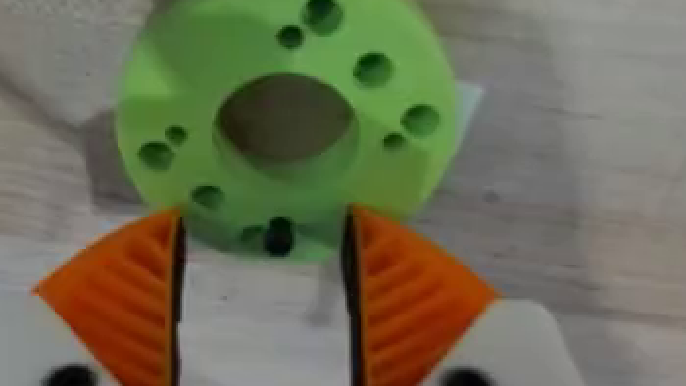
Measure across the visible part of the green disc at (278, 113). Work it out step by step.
Actual size ≈ 8.7 cm
Edges: (140, 191), (431, 29)
Size in pixels = sqrt((431 - 140)^2 + (191 - 29)^2) = 333 px
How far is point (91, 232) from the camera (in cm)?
23.0
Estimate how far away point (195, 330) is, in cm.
25.7
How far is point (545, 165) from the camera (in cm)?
21.3
